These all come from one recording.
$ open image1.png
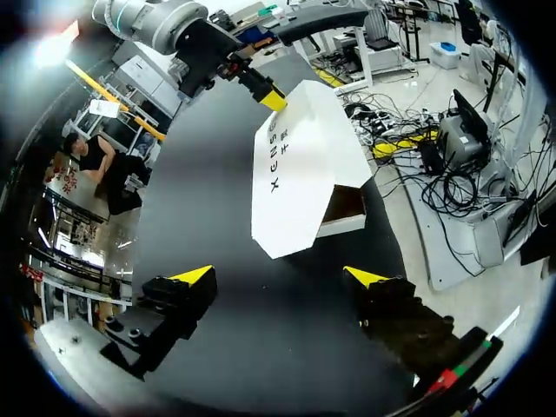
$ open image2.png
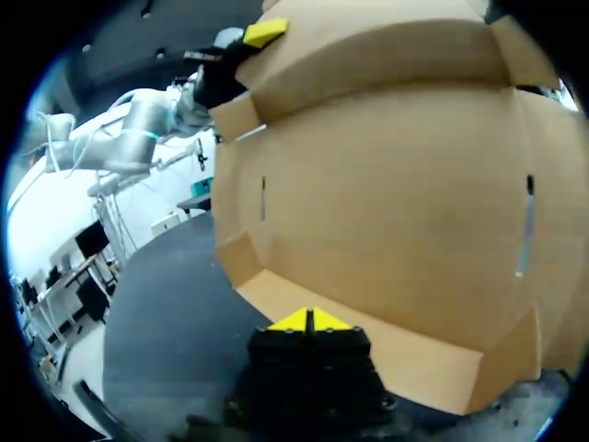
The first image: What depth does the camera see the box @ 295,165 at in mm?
Along the camera's viewing axis, the box @ 295,165 is 185 mm out.

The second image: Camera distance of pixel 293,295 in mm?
The camera sees pixel 293,295 at a depth of 145 mm.

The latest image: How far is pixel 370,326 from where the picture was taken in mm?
The range from the camera to pixel 370,326 is 103 mm.

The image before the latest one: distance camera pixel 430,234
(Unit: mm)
The estimated depth of pixel 430,234 from the camera is 649 mm.

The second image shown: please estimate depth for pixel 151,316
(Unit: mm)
The depth of pixel 151,316 is 138 mm.

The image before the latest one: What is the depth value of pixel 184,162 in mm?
Pixel 184,162 lies at roughly 482 mm from the camera.

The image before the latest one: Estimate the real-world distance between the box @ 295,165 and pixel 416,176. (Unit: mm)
The distance separating the box @ 295,165 and pixel 416,176 is roughly 935 mm.

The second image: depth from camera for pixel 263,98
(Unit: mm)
The camera's distance to pixel 263,98 comes out to 130 mm.

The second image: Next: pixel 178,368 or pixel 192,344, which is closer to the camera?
Pixel 178,368 and pixel 192,344 differ in depth, and the closer of them is pixel 178,368.

